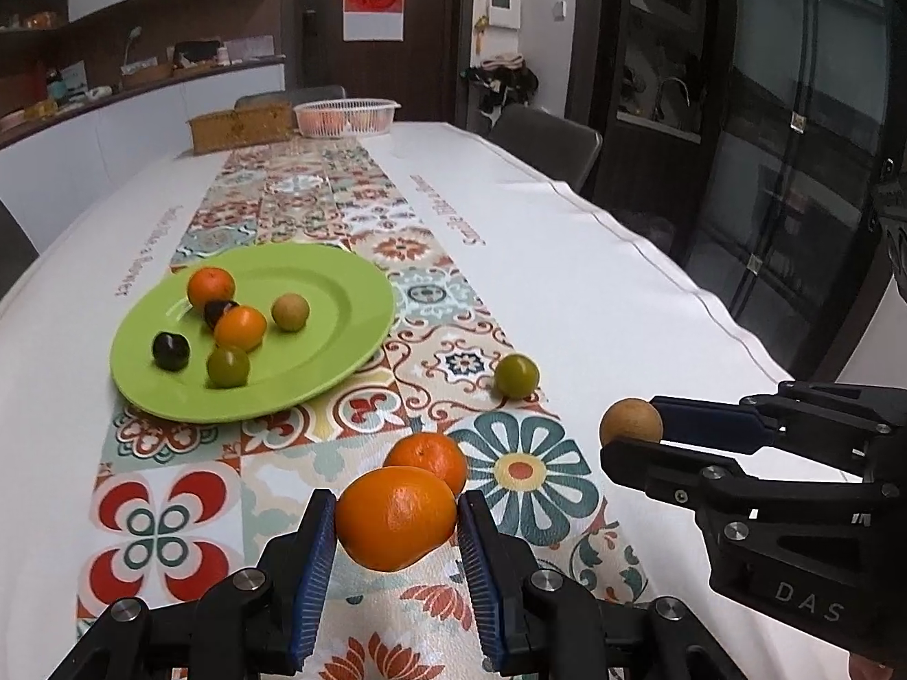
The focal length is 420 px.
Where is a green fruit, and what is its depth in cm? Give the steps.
Position in the image: (518, 375)
Edges: (494, 376), (539, 376)
Span in the image = 539 - 494 = 45 px
Actual span ~ 2.8 cm
Depth = focal length * actual span / span in the image = 420 * 2.8 / 45 = 26.1 cm
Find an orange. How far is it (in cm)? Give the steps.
Position in the image: (395, 514)
Edges: (345, 549), (442, 481)
Span in the image = sqrt((442 - 345)**2 + (549 - 481)**2) = 118 px
Actual span ~ 3.2 cm
Depth = focal length * actual span / span in the image = 420 * 3.2 / 118 = 11.4 cm
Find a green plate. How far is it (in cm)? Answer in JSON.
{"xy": [350, 297], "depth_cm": 31.7}
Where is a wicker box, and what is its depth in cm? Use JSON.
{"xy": [224, 130], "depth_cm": 80.8}
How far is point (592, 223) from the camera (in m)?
0.501
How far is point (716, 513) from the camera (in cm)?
8.9
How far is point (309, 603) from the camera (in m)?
0.076
